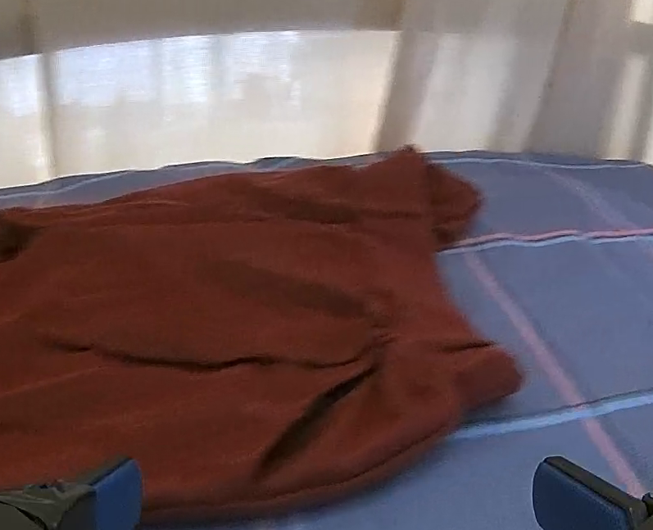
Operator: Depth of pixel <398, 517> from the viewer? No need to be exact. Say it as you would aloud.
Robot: Two hundred four millimetres.
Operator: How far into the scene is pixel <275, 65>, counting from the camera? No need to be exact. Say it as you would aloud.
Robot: Five hundred seven millimetres.
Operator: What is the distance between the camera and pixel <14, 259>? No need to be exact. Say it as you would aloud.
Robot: Three hundred thirty-six millimetres.
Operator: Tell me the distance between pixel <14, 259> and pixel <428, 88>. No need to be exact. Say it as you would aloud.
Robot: Three hundred seventy-eight millimetres.
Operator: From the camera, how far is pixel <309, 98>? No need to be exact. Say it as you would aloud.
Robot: Five hundred twenty-nine millimetres.
